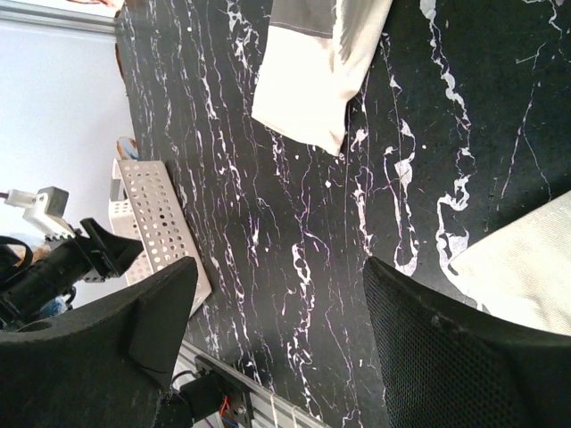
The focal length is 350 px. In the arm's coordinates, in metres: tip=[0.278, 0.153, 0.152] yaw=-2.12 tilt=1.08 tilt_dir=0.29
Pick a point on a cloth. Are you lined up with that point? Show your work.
Cloth: at (322, 40)
Spot straight below the gripper: (452, 221)
Error right in the image ≈ -0.110 m
Error up in the image ≈ 0.126 m
Image right, in the arm's axes = (cos(yaw), sin(yaw)) = (cos(-2.12), sin(-2.12)) = (-0.522, -0.853)
Image up, in the arm's axes = (-sin(yaw), cos(yaw)) = (0.853, -0.522)
Move = error right · image right + error up · image up = -0.110 · (-0.522, -0.853) + 0.126 · (0.853, -0.522) = (0.165, 0.028) m
Target = tip + move = (0.278, 0.153) + (0.165, 0.028) = (0.443, 0.181) m
Length of the move = √(0.165² + 0.028²) = 0.167 m
Lined up (within 0.02 m)? 0.167 ≥ 0.02, so no
